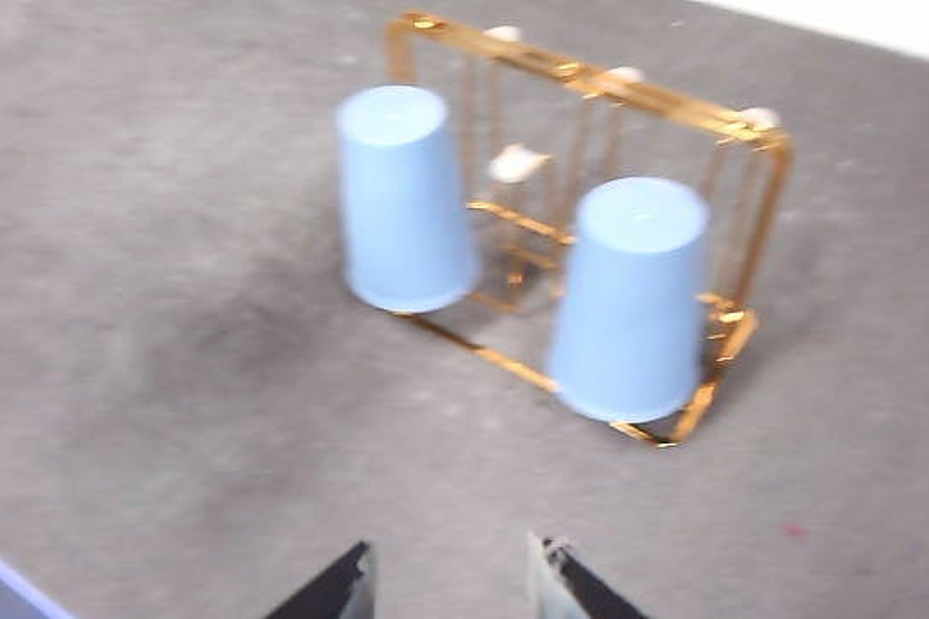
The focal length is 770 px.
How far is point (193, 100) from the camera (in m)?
0.69
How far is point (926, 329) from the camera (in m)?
0.50
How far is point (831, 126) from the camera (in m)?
0.63
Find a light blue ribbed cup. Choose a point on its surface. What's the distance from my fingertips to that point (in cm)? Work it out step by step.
Where the fingertips would meet: pixel (465, 559), depth: about 13.4 cm
Light blue ribbed cup: pixel (627, 339), depth: about 37.4 cm
Ahead = object depth - fingertip depth = 37.4 - 13.4 = 24.0 cm
Right of the fingertips: about 7.8 cm
Down from the fingertips: about -6.0 cm
Straight-line distance = sqrt(ahead^2 + right^2 + down^2) = sqrt(24.0^2 + 7.8^2 + (-6.0)^2) = 25.9 cm
